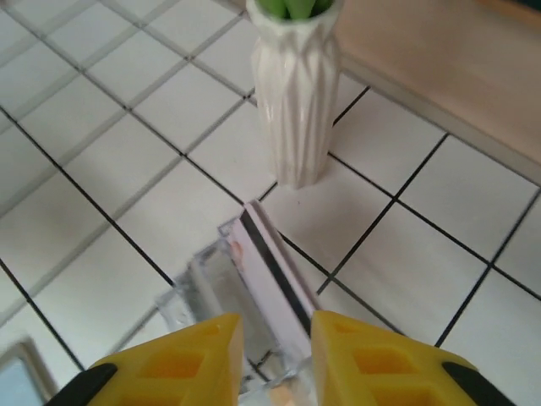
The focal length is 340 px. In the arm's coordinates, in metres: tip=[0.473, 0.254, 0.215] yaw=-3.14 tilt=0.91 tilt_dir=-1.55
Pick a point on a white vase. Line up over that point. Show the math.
White vase: at (296, 57)
Where the gripper would land: (282, 349)
Error right in the image ≈ 0.013 m
Error up in the image ≈ 0.148 m
Image right, in the arm's axes = (cos(yaw), sin(yaw)) = (cos(-3.14), sin(-3.14)) = (-1.000, -0.002)
Image up, in the arm's axes = (-sin(yaw), cos(yaw)) = (0.002, -1.000)
Move = error right · image right + error up · image up = 0.013 · (-1.000, -0.002) + 0.148 · (0.002, -1.000) = (-0.013, -0.148) m
Goal = tip + move = (0.473, 0.254) + (-0.013, -0.148) = (0.460, 0.106) m
Distance to move = √((-0.013)² + (-0.148)²) = 0.149 m
Lined up already (within 0.02 m)? 0.149 ≥ 0.02, so no
